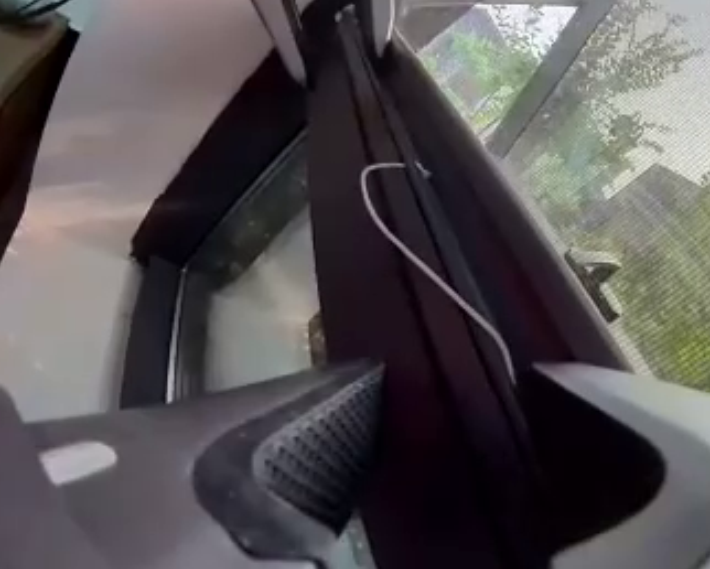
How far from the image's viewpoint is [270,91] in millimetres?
469

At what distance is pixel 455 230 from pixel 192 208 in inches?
25.06

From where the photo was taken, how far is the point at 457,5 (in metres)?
0.36

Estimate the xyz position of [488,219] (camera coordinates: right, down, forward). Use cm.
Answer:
(4.6, -2.2, 11.1)

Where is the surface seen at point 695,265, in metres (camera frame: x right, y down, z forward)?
(0.382, 0.002, 0.262)

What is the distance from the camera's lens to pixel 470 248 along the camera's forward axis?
4.48 inches

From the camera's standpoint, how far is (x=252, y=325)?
2.848ft

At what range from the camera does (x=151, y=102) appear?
1.505 feet

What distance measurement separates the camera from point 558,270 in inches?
3.73

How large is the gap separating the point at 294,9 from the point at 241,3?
24.7 cm

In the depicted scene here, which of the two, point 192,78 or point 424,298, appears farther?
point 192,78

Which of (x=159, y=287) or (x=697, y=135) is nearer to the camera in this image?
(x=697, y=135)

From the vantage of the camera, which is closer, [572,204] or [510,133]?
[572,204]

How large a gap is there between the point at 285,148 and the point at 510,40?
1.395ft

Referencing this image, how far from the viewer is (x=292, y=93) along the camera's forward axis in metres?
0.48

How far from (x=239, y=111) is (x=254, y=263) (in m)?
0.35

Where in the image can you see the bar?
(413, 294)

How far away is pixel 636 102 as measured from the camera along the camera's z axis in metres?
0.30
